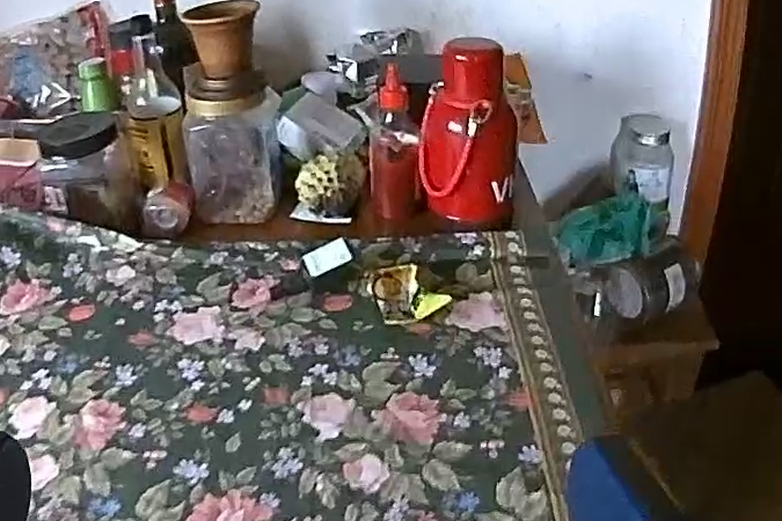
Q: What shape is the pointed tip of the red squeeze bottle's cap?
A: Cone-shaped
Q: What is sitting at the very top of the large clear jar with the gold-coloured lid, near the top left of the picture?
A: A brown flowerpot
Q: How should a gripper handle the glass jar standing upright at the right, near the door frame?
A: Grip it gently but firmly around its sides and keep it upright, since glass can break.
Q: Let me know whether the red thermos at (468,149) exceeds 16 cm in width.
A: no
